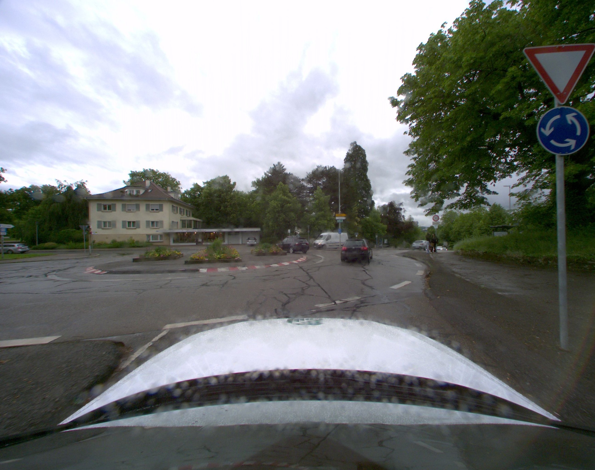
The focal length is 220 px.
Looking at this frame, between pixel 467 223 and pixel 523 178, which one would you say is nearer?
pixel 523 178

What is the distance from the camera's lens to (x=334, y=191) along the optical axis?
52.1 metres

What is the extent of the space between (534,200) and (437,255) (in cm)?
783

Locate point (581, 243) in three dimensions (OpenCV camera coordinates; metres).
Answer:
(10.79, 0.38, 8.59)

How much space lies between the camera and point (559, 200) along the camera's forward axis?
11676 mm

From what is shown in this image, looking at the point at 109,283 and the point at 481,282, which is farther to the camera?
the point at 109,283

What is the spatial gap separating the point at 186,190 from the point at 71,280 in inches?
2239

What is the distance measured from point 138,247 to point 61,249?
1174 cm

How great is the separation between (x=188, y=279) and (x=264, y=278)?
2866 millimetres

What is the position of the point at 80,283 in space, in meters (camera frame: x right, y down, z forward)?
(-8.30, 1.82, 8.34)

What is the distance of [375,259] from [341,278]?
25.0 ft

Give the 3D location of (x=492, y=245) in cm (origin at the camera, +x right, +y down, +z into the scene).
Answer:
(1047, 64, 1220)

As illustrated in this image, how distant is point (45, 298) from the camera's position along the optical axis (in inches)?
240

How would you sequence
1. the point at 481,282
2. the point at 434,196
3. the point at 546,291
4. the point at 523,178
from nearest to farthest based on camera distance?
the point at 546,291
the point at 481,282
the point at 434,196
the point at 523,178

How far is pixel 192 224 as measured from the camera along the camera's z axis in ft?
162

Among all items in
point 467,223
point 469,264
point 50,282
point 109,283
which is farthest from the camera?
point 467,223

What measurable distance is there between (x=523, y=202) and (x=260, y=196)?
148 ft

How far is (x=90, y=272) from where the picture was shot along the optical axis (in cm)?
1121

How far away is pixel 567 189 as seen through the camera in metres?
11.2

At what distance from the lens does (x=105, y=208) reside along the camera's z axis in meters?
41.7

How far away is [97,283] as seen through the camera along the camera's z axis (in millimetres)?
8101

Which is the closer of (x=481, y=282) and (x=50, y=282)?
(x=481, y=282)

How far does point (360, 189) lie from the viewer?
58.5 m
